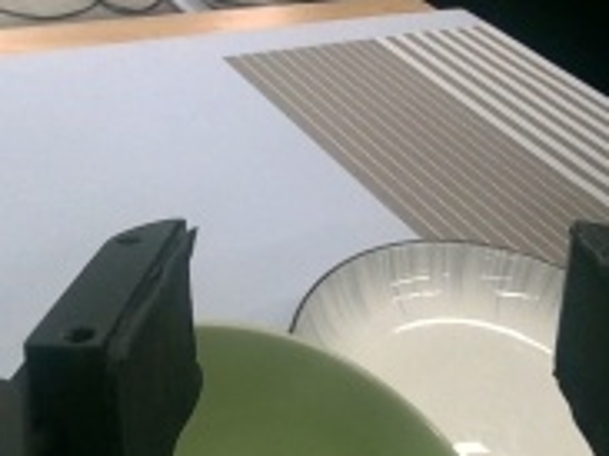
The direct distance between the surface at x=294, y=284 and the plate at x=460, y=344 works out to 3.5 inches.
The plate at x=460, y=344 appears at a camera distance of 13.1 inches.
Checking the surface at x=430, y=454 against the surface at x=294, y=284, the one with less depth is the surface at x=430, y=454.
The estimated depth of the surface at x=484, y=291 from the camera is 13.5 inches.
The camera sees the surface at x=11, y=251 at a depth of 14.0 inches.
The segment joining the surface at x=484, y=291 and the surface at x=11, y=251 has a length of 9.0 inches.
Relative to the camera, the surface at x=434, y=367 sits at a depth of 12.6 inches.
